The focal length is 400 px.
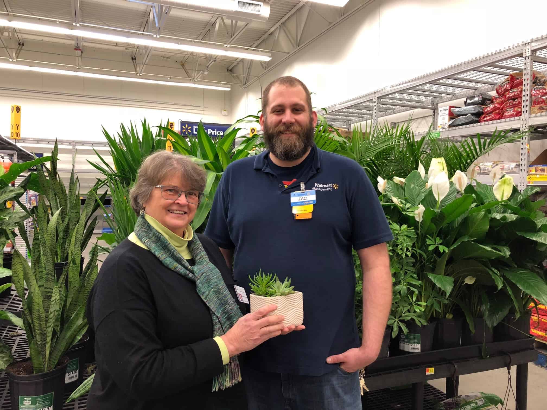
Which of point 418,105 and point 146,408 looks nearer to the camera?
point 146,408

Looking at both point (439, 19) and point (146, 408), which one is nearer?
point (146, 408)

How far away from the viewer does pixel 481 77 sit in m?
3.97

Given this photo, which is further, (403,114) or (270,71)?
(270,71)

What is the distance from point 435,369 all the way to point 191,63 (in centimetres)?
1147

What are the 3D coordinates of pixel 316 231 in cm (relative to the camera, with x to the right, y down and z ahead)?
(12, 8, 114)

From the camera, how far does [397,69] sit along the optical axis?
566cm

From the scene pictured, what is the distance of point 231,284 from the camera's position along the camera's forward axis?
113cm

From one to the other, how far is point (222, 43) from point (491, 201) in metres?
8.88

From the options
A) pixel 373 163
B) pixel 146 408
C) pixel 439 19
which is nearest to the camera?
pixel 146 408

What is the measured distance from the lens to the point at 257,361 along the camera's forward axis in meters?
1.16

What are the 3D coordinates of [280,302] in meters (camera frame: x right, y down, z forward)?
(0.02, 0.23, 0.93)

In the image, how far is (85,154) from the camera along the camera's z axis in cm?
1061

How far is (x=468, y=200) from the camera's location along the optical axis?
1448 millimetres

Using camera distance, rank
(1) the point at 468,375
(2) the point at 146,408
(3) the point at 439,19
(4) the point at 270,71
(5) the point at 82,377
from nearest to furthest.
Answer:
(2) the point at 146,408, (5) the point at 82,377, (1) the point at 468,375, (3) the point at 439,19, (4) the point at 270,71

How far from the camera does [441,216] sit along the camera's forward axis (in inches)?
61.9

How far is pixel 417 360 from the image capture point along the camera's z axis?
157cm

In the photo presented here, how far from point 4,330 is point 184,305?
1.81 metres

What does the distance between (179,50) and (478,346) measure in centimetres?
1062

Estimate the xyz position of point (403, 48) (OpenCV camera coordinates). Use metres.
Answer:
(1.80, -2.18, 5.53)

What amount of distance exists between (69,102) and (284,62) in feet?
19.9

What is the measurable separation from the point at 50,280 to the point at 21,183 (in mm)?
591

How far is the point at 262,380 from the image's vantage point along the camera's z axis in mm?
1196
